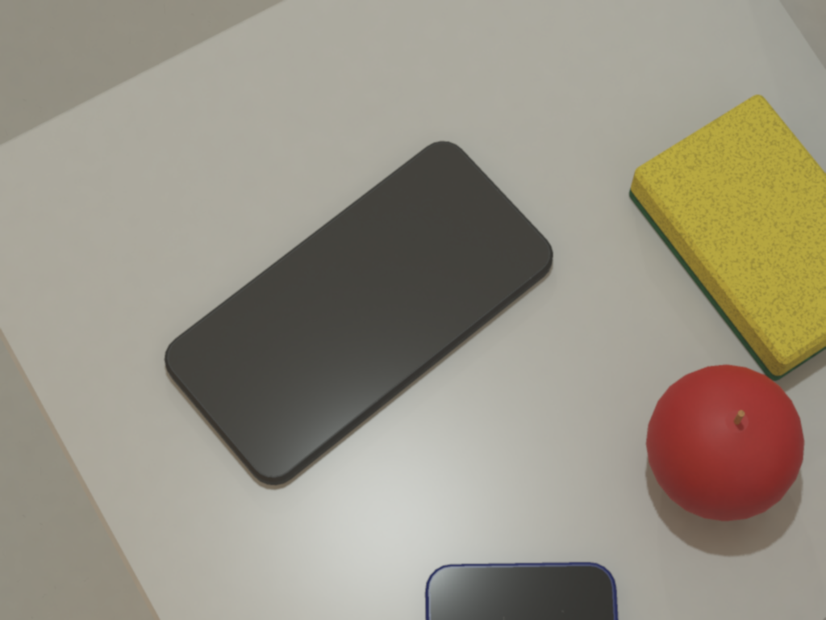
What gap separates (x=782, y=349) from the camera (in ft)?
2.488

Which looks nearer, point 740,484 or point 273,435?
point 740,484

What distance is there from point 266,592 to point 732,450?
193 mm

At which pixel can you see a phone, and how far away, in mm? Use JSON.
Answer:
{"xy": [357, 312], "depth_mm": 780}

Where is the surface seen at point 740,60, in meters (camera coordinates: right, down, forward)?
(0.145, -0.111, 0.832)

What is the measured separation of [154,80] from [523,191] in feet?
0.560

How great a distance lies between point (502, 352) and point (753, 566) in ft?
0.442

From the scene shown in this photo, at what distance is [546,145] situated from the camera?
2.680 ft

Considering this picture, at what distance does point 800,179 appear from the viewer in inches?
30.90

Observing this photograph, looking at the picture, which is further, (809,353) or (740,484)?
(809,353)

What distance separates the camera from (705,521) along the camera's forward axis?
29.85 inches

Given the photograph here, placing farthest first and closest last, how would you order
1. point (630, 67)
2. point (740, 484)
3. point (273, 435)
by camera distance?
point (630, 67), point (273, 435), point (740, 484)

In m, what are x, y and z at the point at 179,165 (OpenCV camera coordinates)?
(-0.101, -0.063, 0.813)

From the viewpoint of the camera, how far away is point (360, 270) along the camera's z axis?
787mm

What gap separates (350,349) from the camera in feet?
2.541

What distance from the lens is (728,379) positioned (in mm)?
725

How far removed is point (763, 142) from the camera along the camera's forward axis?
791mm

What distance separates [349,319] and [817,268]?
194 mm
